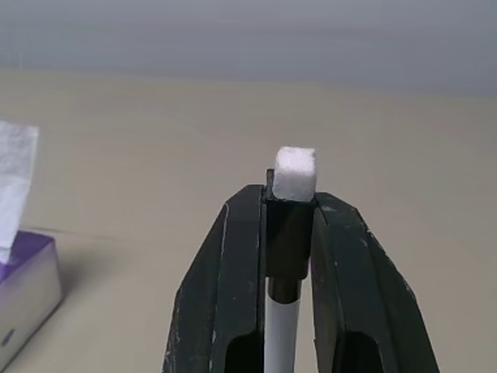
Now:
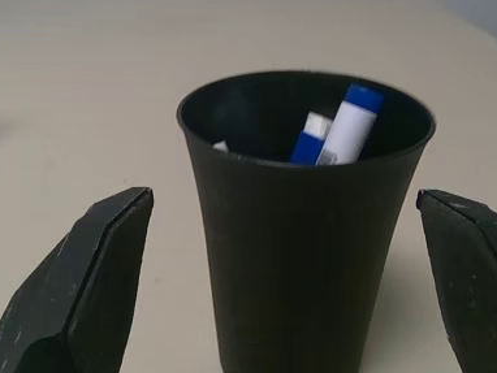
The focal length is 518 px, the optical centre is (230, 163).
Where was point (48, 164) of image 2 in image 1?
[152, 319]
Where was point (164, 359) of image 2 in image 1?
out of view
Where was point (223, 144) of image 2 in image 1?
out of view
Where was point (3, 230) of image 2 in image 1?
out of view
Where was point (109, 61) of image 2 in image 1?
[221, 177]
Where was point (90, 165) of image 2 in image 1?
hidden
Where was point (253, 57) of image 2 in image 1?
[363, 185]
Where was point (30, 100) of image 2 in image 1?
[143, 226]
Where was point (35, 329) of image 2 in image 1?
on the gripper
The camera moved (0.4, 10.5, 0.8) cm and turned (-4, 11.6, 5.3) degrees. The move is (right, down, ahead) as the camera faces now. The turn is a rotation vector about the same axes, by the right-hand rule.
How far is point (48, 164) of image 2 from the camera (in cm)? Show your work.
Match in image 1: (152, 319)
Lens distortion: small
Without the rotation = (152, 319) rotated by (4, -11.6, -5.3) degrees = (57, 299)
Disparity in y = 299 - 164 = 135 px
Pixels from centre = 299 - 163 = 136 px
Depth = (focal length · move down - pixels from centre · move ahead) / disparity = (518 · 10.5 - 136 · 0.8) / 135 = (5439 - 108.8) / 135 = 5330.2 / 135 = 39.5 cm
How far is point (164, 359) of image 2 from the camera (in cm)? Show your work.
Match in image 1: out of view, so can't triangulate
Depth ≈ 22.4 cm
